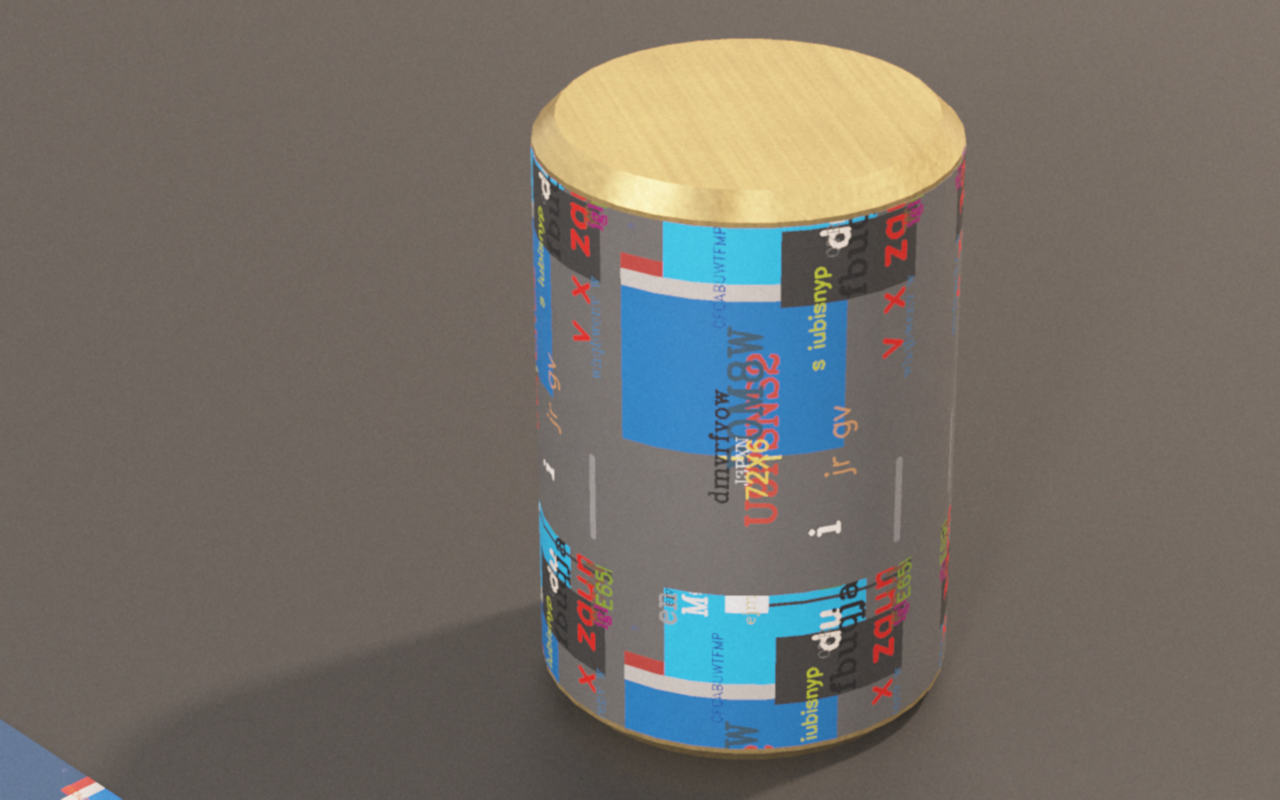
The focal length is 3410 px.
[INFO] depth reading for the spot at pixel (x=700, y=577): 0.581 meters.
[INFO] point-to-point distance the spot at pixel (x=1260, y=124)–the can at (x=746, y=392): 0.328 meters.
[INFO] depth reading for the can at (x=746, y=392): 0.563 meters.
[INFO] camera-to-spot at pixel (x=743, y=219) distance: 0.549 meters.
[INFO] the spot at pixel (x=716, y=727) range from camera: 0.594 meters.
